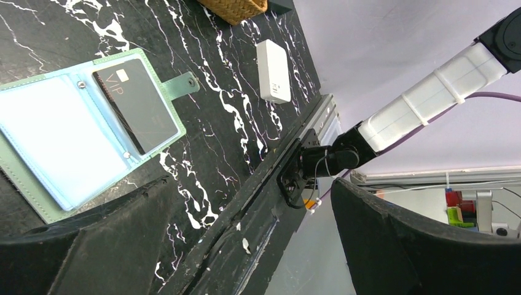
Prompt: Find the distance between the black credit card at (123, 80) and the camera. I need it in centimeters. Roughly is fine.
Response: Roughly 25 centimeters.

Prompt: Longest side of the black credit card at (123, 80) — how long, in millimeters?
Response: Roughly 86 millimeters.

